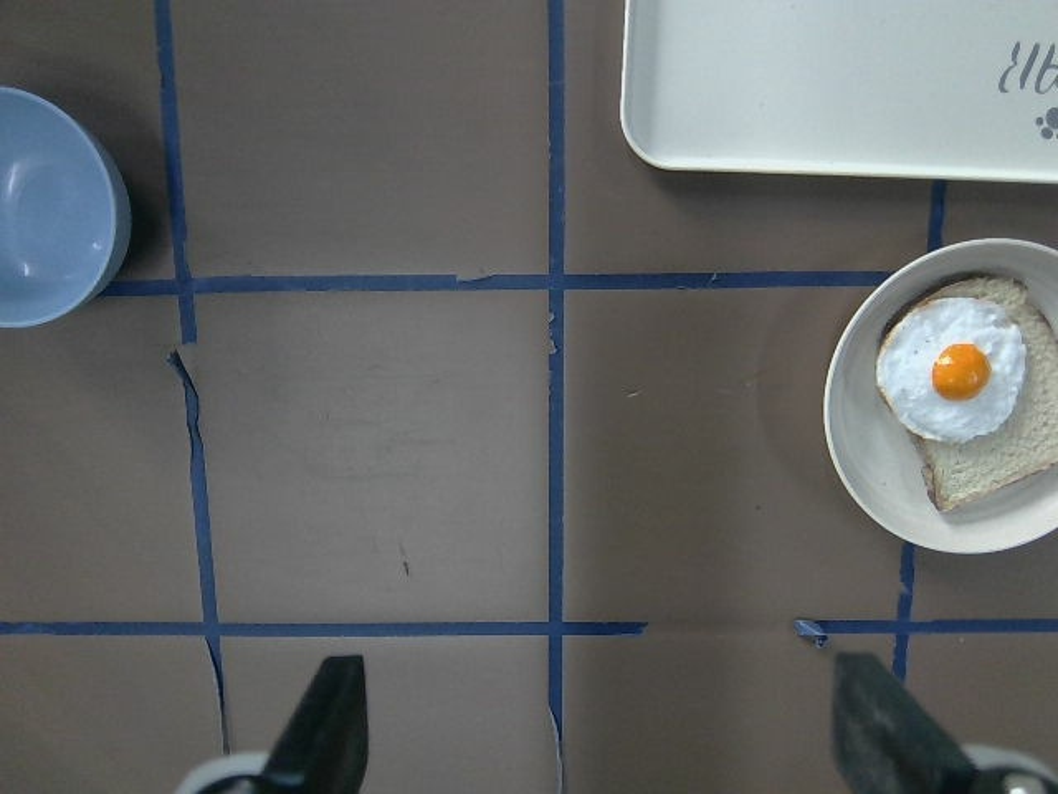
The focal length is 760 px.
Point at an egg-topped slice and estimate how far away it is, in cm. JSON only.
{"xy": [949, 373], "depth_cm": 46.6}
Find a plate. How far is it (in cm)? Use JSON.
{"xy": [876, 459], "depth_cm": 50.2}
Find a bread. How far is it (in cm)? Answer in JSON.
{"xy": [971, 470], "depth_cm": 49.2}
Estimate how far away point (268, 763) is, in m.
0.112
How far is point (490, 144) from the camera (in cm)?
47.6
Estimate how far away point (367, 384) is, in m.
0.502
